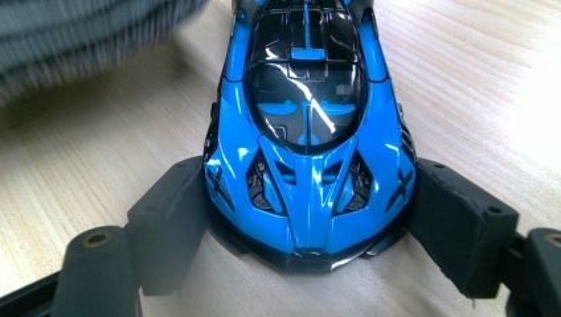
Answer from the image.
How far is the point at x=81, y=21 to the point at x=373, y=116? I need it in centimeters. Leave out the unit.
9.7
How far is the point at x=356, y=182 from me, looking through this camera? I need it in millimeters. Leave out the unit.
90
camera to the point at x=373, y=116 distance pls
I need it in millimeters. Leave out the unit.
98
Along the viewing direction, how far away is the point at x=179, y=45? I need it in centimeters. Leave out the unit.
15.1
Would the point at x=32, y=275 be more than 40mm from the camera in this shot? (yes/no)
Yes.
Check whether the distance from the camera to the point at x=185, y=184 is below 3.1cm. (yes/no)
No.
